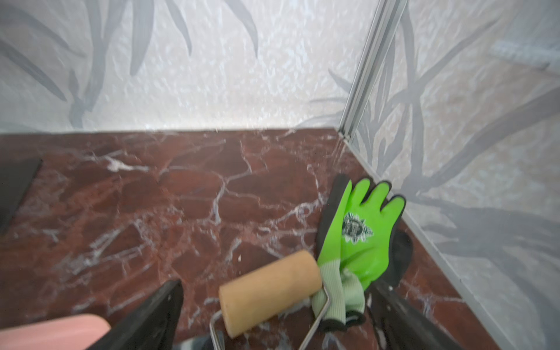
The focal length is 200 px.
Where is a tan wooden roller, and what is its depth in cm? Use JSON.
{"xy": [270, 290], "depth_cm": 17.8}
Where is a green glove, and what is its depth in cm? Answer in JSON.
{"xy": [361, 230], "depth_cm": 25.6}
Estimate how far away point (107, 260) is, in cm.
21.8
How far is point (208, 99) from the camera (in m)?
0.422
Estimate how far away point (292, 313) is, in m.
0.199
